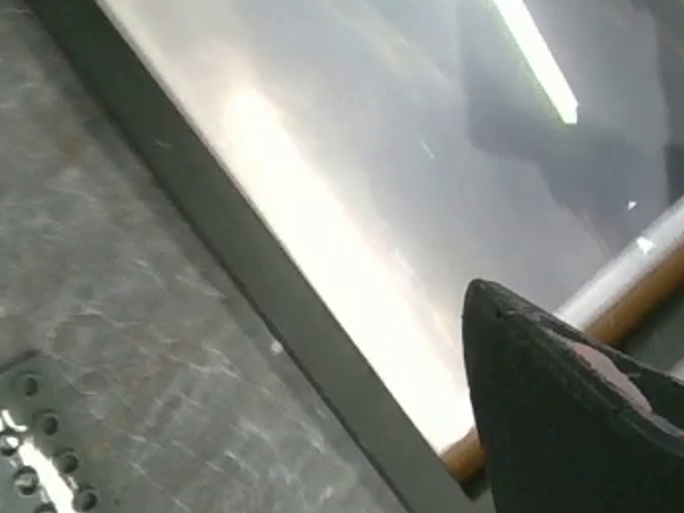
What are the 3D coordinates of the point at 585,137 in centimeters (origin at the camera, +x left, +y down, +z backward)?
(-10.1, -5.1, -37.4)

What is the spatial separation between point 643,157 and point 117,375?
0.240m

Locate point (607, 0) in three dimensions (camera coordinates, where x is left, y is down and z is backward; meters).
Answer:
(-0.110, -0.108, -0.370)

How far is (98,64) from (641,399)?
0.246 meters

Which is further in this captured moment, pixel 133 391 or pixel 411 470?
pixel 411 470

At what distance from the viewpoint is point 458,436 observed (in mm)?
368

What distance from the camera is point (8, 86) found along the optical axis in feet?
0.952

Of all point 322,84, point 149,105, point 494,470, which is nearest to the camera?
point 494,470

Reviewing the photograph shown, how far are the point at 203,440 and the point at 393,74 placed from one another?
6.33 inches

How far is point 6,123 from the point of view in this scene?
292 millimetres

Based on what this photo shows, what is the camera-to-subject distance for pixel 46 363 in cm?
30.7

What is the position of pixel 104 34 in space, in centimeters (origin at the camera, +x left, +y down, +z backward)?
(8.6, -8.0, -29.6)

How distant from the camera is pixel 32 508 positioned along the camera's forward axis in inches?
11.90

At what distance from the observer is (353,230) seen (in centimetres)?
34.1

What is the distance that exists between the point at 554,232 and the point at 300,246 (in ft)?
0.363

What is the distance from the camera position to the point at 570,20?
1.194 feet

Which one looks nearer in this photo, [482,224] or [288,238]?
[288,238]

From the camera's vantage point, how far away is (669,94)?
1.274 feet

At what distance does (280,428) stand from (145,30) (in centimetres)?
16.3

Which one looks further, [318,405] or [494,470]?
[318,405]

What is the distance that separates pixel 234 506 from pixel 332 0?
0.657 ft

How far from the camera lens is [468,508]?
369 millimetres

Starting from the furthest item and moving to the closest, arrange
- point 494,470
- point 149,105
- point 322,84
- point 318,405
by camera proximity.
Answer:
point 318,405
point 322,84
point 149,105
point 494,470
